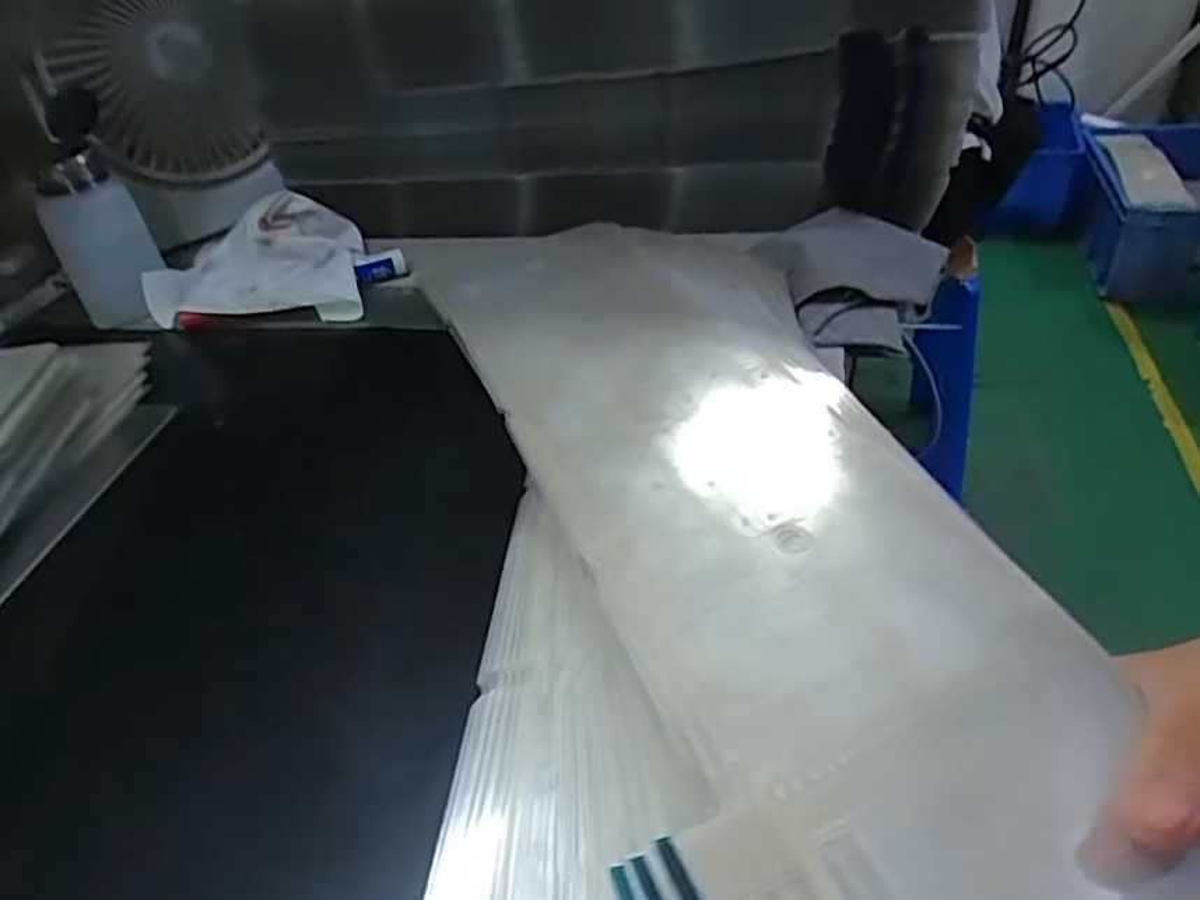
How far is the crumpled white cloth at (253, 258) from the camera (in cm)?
50.8
